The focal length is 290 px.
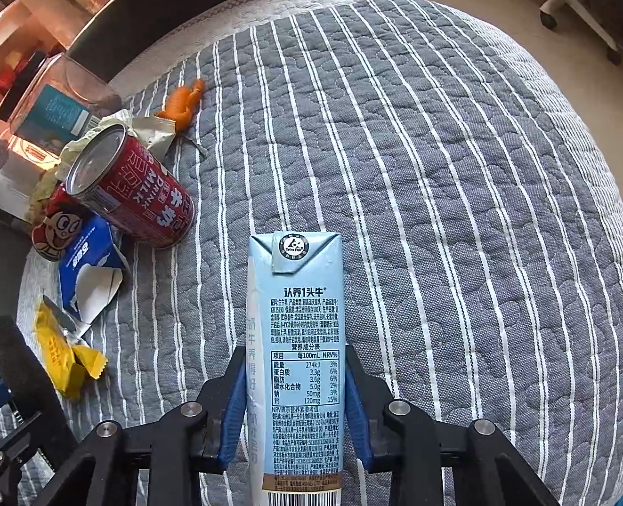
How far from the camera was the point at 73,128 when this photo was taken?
223 millimetres

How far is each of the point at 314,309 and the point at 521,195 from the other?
0.476 feet

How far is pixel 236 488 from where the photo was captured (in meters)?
0.13

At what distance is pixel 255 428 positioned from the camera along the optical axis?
8.7cm

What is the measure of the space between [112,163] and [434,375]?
19.8cm

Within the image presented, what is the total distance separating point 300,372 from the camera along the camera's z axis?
0.09 metres

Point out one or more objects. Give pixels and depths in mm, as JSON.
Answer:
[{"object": "striped worktop", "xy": [458, 185], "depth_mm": 154}, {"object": "milk carton", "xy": [296, 326], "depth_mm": 97}]

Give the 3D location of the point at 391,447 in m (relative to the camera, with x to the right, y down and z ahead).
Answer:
(0.022, 0.051, 0.063)

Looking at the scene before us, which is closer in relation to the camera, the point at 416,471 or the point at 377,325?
the point at 416,471

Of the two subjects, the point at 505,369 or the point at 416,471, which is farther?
the point at 505,369

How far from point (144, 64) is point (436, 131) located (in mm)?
398

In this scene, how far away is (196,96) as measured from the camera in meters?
0.23

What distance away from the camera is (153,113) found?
248 millimetres

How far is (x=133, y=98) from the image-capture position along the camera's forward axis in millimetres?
281

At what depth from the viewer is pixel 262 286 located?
0.10 m

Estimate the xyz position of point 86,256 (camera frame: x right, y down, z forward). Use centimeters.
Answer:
(-18.7, -0.2, 18.9)

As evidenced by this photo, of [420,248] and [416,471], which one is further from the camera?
[420,248]

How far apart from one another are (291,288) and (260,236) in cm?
2.3
